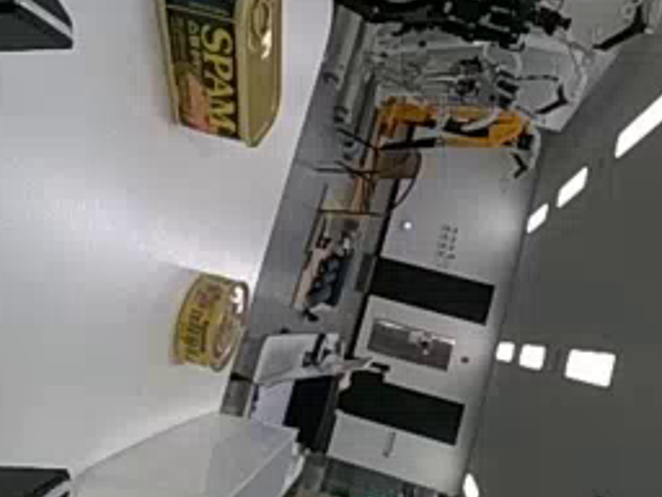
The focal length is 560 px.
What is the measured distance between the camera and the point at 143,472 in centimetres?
35.5

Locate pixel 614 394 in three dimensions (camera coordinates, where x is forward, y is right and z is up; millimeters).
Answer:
(4247, 2196, -1136)

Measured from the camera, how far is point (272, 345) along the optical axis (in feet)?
4.181

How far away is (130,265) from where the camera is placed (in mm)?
337

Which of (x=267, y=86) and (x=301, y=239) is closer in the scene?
(x=267, y=86)

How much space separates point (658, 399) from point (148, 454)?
4.042m

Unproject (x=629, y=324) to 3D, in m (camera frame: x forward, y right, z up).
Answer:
(4.314, 2.348, -0.602)

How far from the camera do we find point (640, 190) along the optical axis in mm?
4838

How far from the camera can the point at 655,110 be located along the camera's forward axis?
4.903 m

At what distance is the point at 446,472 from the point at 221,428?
8.443m

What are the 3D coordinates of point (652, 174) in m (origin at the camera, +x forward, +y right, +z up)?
(4.657, 2.723, 0.624)

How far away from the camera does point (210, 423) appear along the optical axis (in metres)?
0.514

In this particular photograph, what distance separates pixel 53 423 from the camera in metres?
0.297

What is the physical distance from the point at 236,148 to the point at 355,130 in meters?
4.480

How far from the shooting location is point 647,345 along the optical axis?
3959 mm

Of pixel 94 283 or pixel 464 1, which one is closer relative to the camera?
pixel 94 283

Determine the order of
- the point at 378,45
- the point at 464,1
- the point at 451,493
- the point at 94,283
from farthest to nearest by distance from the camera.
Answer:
the point at 451,493, the point at 378,45, the point at 464,1, the point at 94,283

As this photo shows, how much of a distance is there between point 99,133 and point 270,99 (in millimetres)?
112

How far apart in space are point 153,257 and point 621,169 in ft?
19.170

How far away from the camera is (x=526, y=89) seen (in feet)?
12.888

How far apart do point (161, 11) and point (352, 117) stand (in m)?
4.489

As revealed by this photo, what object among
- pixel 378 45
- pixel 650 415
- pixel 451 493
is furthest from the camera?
pixel 451 493

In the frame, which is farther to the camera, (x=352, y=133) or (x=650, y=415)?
(x=352, y=133)
